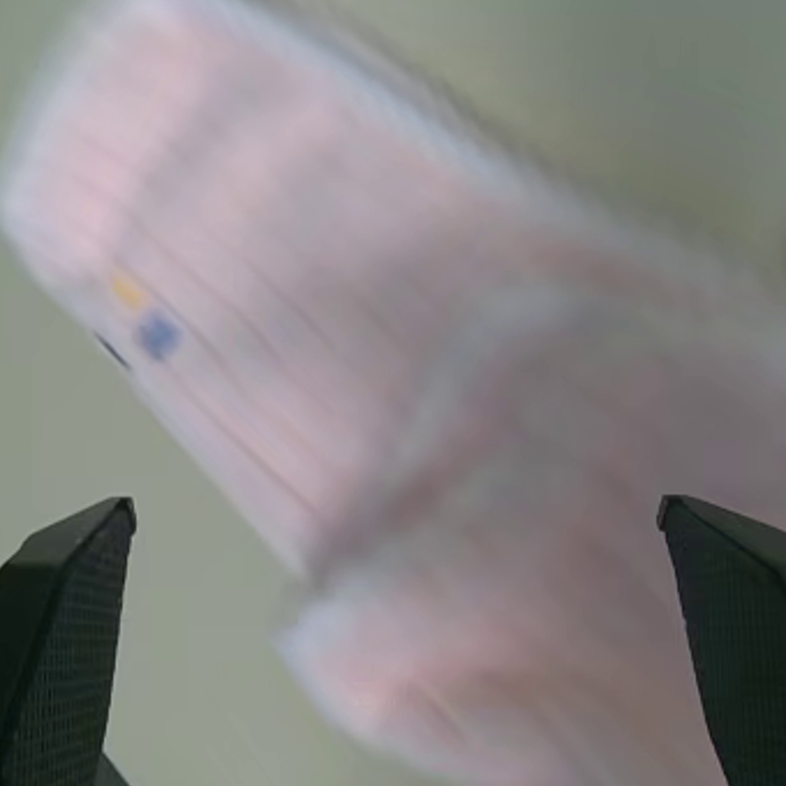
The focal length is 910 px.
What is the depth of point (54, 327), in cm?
33.2
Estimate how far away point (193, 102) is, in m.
0.266
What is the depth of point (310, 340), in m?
0.250
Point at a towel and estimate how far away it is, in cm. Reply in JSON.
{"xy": [521, 502], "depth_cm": 21.9}
